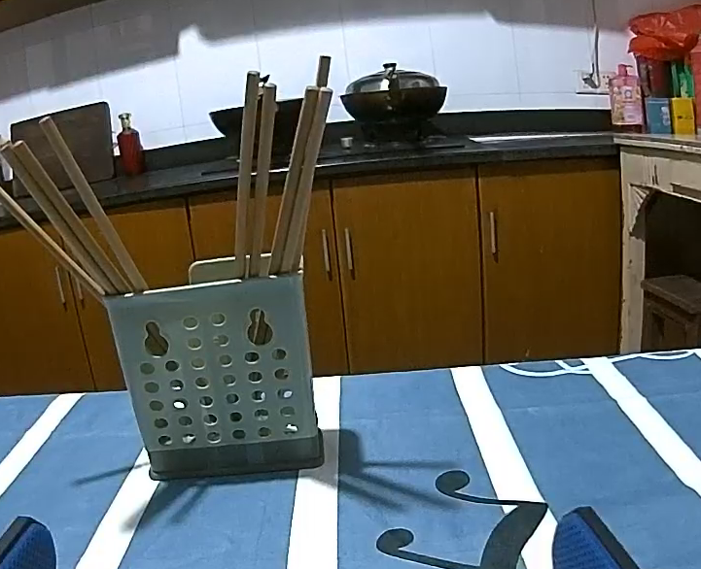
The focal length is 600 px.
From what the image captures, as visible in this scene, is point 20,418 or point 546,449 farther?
point 20,418

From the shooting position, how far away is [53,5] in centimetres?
177.4

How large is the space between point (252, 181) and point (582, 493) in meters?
0.279

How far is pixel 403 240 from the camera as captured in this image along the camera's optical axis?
5.055ft

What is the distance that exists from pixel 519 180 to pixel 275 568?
135.5 centimetres

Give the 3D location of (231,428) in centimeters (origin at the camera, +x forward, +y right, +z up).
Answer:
(39.7, -8.1, -9.8)

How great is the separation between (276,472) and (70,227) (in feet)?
0.710

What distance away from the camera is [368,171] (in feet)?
4.910

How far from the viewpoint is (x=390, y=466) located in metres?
0.401

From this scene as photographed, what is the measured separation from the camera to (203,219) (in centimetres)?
152.1

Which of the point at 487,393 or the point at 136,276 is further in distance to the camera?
the point at 487,393

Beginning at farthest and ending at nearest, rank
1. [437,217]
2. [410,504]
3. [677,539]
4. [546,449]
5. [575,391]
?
[437,217] > [575,391] > [546,449] > [410,504] > [677,539]

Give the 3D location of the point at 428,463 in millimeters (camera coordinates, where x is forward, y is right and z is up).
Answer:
(401, 55, -123)

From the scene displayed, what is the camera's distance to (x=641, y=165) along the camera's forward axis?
131.5 centimetres

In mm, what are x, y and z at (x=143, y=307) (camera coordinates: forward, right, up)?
(364, -131, -13)

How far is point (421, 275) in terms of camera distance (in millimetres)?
1566

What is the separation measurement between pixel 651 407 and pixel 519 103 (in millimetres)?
1742

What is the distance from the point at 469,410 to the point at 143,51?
6.292 feet

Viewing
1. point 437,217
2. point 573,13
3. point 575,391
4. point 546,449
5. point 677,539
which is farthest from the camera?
point 573,13

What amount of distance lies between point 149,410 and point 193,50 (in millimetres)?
1840

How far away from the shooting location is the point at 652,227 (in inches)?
57.37

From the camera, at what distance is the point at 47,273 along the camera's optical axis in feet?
5.078
